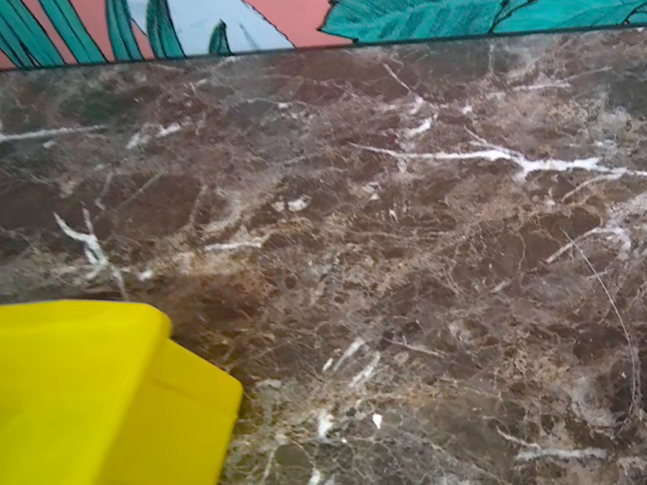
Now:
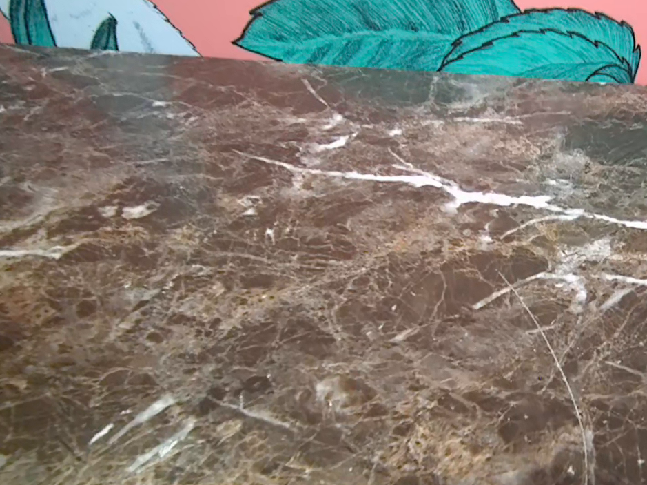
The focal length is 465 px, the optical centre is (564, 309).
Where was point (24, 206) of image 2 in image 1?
[224, 208]
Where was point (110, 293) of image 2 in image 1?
[301, 270]
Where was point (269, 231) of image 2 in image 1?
[392, 212]
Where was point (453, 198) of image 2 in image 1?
[521, 168]
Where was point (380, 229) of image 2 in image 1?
[470, 202]
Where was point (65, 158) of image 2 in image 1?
[235, 164]
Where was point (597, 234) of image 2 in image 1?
[638, 189]
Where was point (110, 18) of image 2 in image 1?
[221, 23]
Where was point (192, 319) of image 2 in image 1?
[358, 284]
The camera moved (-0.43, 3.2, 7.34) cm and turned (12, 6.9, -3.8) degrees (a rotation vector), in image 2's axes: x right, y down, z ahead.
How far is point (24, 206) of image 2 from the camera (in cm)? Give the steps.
Same point in image 1: (224, 208)
Lens distortion: small
With the camera's turn undone = (224, 208) rotated by (-12, -6.9, 3.8) degrees = (147, 276)
Parallax in x = 147 - 24 = 123 px
Pixels from centre = 147 - 564 = -417 px
Depth = (focal length * move right - pixels from centre * move ahead) / parallax = (465 * (-0.43) - (-417) * 7.34) / 123 = (-199.95 - (-3060.78)) / 123 = 2860.83 / 123 = 23.3 cm
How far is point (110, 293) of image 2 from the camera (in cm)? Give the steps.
Same point in image 1: (301, 270)
Lens distortion: small
With the camera's turn undone = (301, 270) rotated by (-12, -6.9, 3.8) degrees = (221, 348)
Parallax in x = 221 - 110 = 111 px
Pixels from centre = 221 - 564 = -343 px
Depth = (focal length * move right - pixels from centre * move ahead) / parallax = (465 * (-0.43) - (-343) * 7.34) / 111 = (-199.95 - (-2517.62)) / 111 = 2317.67 / 111 = 20.9 cm
